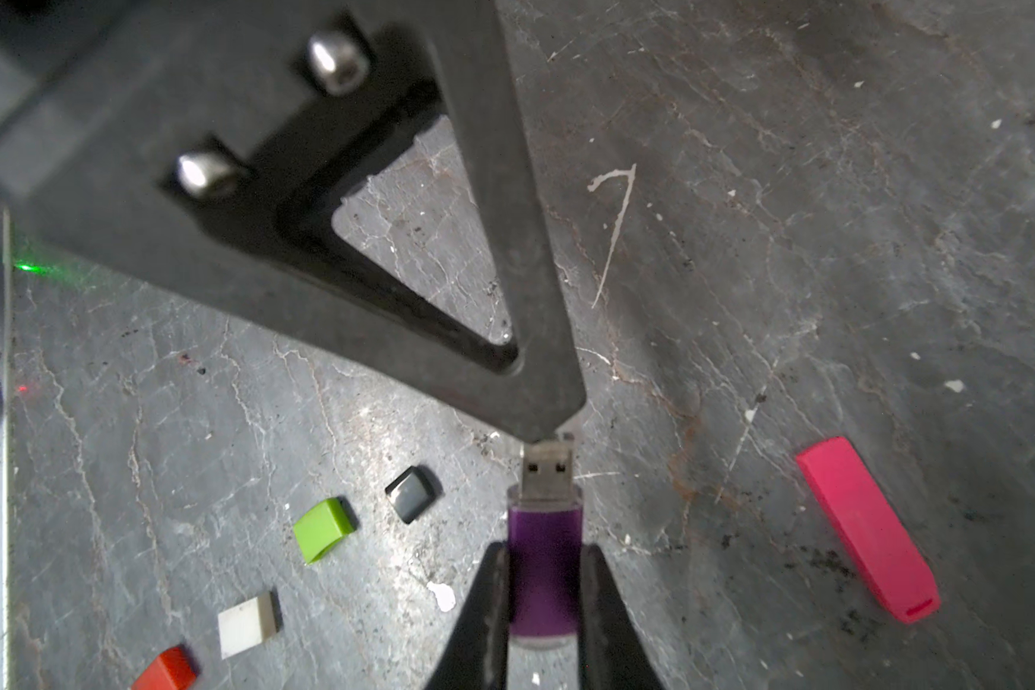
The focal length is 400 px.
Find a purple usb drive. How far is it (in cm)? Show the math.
Position in the image: (546, 503)
Edge pixels: (508, 542), (581, 542)
Apparent span = 581 - 508 = 73 px
Actual span ≈ 1.6 cm
Distance from the camera = focal length · actual span / apparent span = 400 · 1.6 / 73 = 8.8 cm
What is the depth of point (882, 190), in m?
0.177
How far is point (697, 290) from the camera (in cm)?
17.7
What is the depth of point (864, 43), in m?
0.193
